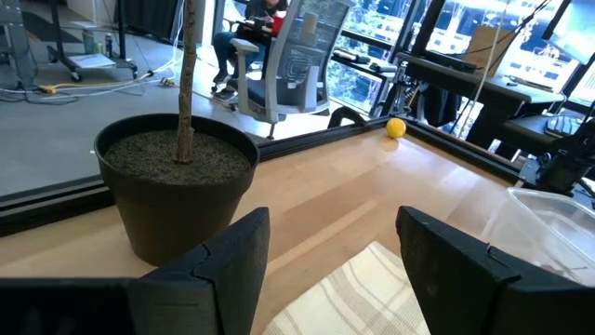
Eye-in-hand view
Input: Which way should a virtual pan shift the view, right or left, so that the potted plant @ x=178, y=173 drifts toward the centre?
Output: left
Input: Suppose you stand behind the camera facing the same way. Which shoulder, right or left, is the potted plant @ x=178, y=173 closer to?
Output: left
